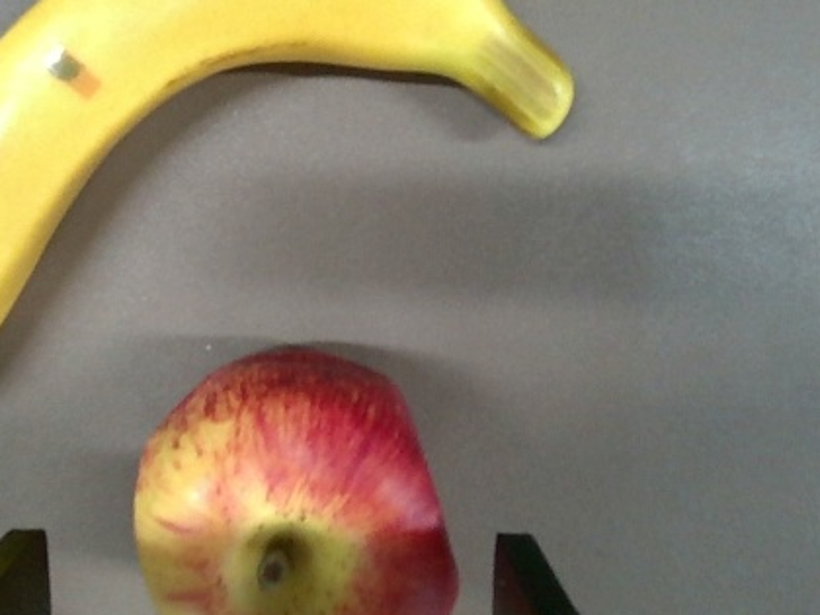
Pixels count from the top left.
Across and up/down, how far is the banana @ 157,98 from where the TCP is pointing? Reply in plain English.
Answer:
To line the gripper up with the banana @ 157,98, it should move 0.025 metres to the left and 0.104 metres up.
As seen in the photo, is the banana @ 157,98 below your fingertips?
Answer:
No.
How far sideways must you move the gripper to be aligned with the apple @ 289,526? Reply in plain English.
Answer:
The left/right gap between the gripper fingers and the apple @ 289,526 measures 0.005 metres to the right.
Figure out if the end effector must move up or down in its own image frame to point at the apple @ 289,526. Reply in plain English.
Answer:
In image space, the end effector points at the apple @ 289,526 after moving up.
